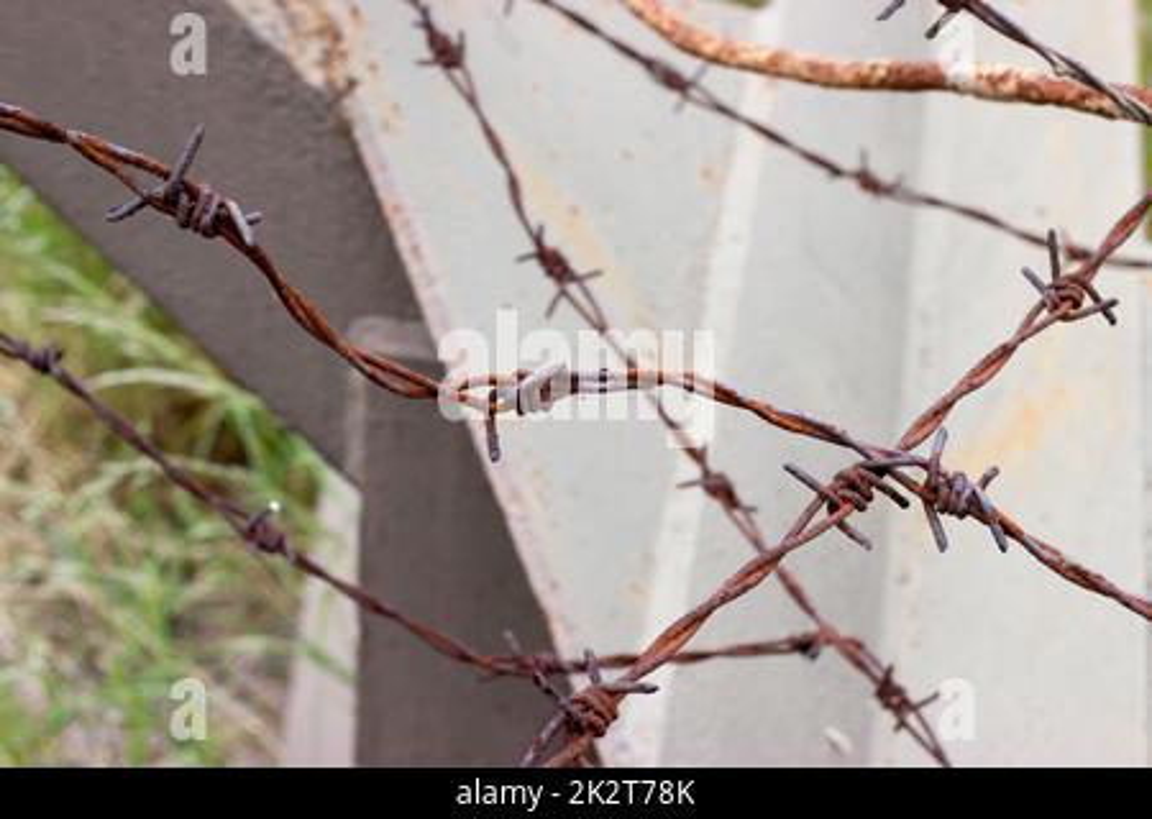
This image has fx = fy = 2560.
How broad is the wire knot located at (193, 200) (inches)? 0.9
